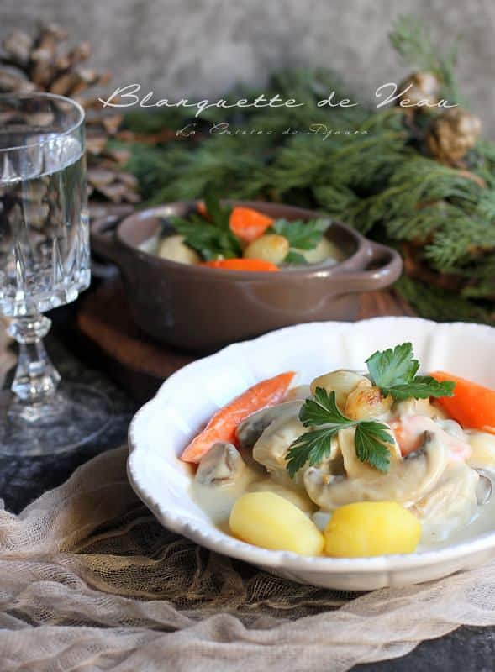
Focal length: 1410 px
Prompt: Which one is closer up, the boiled potato at pixel (371,530) or the pine cone at pixel (453,135)?
Response: the boiled potato

Prompt: How far from the camera would you say the parsley sprig at pixel (366,432) is, in centimeters? A rough figure will do.
Response: 69 centimeters

Prompt: Given the sliced mushroom at pixel (381,484) and the surface at (44,172), return the one farther from the camera.
Response: the surface at (44,172)

Prompt: Estimate the distance that separates the sliced mushroom at pixel (381,484) and the boiled potato at pixel (371,530). Measure in centimeters. A rough figure will do.
Response: 3 centimeters

Prompt: Is the brown ceramic pot at pixel (237,292) nearer than 200 centimeters to the camera or not?
Response: yes

Prompt: Estimate the camera's range to the surface at (402,460). Measure in centimeters. A rough figure will do.
Response: 69 centimeters

